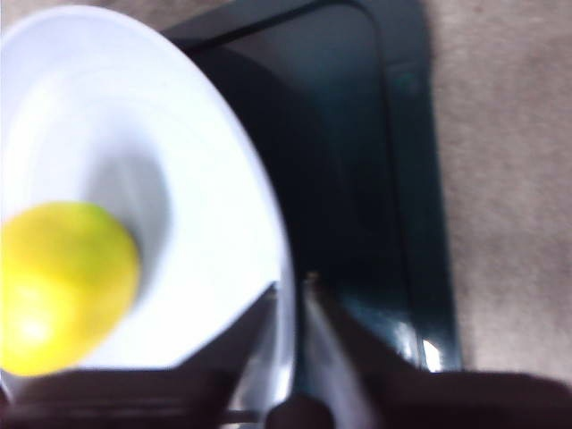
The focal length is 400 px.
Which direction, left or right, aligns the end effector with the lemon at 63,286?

Left

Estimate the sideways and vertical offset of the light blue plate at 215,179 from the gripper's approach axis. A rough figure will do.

Left 3 centimetres, up 3 centimetres

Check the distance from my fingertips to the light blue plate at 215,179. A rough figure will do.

Approx. 6 centimetres

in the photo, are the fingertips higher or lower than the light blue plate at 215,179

Lower

